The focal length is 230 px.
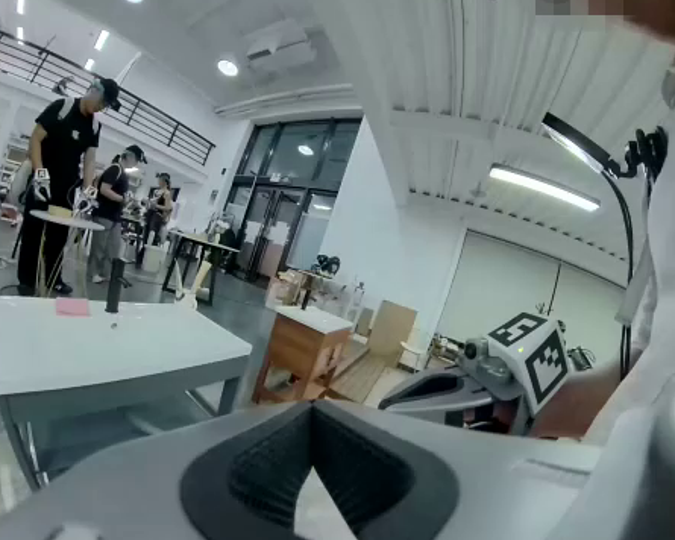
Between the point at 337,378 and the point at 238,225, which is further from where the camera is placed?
the point at 238,225

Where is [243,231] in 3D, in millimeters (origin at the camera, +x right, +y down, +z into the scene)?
(-2430, -1044, 5644)

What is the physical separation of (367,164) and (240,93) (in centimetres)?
486.7

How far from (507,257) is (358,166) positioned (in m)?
3.153

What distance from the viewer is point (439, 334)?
3.628 m

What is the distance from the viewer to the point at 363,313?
3.980 meters

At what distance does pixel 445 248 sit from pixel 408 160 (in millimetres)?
1583

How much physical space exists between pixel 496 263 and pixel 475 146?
213.0cm

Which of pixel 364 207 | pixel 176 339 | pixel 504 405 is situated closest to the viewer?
pixel 504 405

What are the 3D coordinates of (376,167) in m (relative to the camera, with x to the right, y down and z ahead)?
(0.777, -1.974, 4.274)

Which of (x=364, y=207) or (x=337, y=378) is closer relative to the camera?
(x=337, y=378)

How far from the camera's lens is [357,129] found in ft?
16.437

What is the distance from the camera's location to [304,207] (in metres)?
5.209

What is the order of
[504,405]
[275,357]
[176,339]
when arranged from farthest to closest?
[275,357] > [176,339] > [504,405]

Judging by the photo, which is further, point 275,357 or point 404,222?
point 404,222

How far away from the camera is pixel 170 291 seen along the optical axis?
236.3cm

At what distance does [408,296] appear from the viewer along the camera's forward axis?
3.834 metres

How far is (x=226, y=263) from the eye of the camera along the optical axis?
18.209ft

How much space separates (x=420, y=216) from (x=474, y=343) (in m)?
4.058

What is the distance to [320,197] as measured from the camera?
201.59 inches

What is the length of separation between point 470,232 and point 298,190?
150.22 inches

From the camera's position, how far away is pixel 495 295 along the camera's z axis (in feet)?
11.310

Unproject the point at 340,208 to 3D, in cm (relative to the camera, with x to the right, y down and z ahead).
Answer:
(6.7, -119.4, 440.6)
